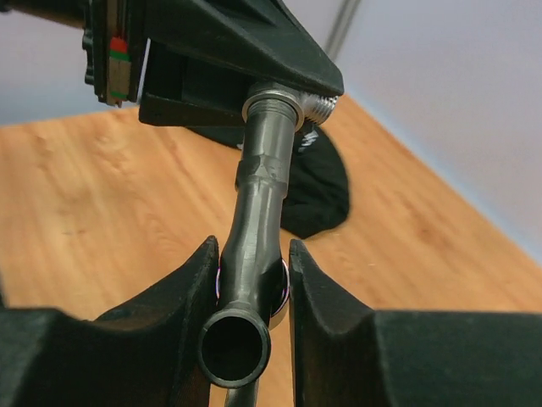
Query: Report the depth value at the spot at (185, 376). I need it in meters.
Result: That's 0.077 meters.
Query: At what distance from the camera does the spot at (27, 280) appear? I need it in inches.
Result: That's 14.8 inches.
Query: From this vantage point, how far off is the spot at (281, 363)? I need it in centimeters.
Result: 39.2 centimeters from the camera.
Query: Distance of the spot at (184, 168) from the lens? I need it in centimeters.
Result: The spot at (184, 168) sits about 54.3 centimeters away.
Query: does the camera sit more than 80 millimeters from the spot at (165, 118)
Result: Yep
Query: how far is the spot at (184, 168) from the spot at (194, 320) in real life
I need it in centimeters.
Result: Around 47.8 centimeters.
